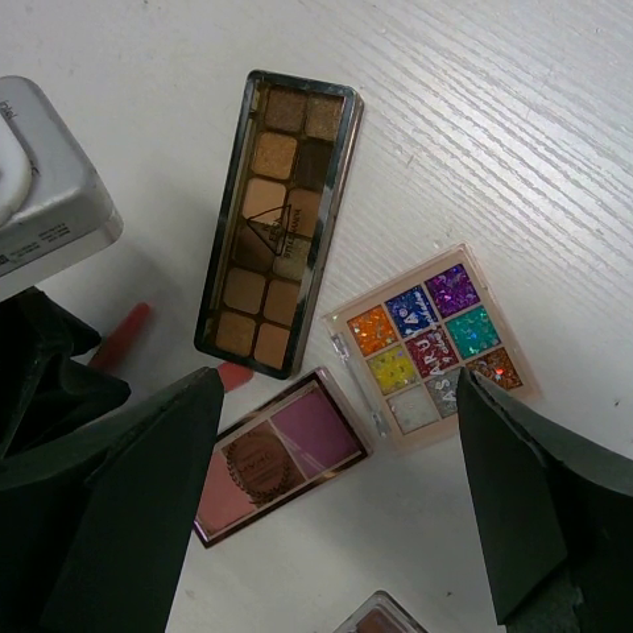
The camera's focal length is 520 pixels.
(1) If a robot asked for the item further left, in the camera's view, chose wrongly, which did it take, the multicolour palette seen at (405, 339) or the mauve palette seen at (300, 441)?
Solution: the multicolour palette
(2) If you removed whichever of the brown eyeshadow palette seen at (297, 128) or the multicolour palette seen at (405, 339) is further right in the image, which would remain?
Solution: the brown eyeshadow palette
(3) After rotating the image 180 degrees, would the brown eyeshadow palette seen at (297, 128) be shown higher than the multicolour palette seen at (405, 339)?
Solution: no
